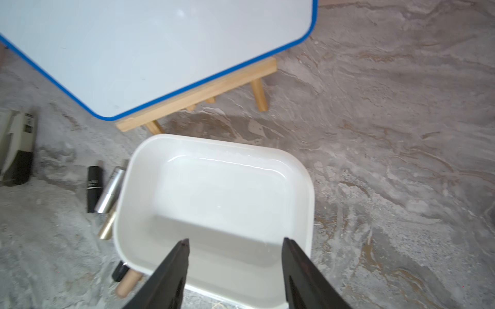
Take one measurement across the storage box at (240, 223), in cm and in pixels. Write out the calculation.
True span ≈ 24.8 cm
Endpoints: (121, 190), (312, 243)
Span in the image = √((312 - 121)² + (243 - 190)²) = 198 px
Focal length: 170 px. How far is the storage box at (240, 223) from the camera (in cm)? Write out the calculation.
Distance from the camera = focal length × true span / span in the image = 170 × 24.8 / 198 = 21.3 cm
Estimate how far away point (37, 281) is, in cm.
31.0
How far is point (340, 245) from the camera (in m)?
0.231
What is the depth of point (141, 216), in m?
0.267
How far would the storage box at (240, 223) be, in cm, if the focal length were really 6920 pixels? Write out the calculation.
Distance from the camera = focal length × true span / span in the image = 6920 × 24.8 / 198 = 866.7 cm
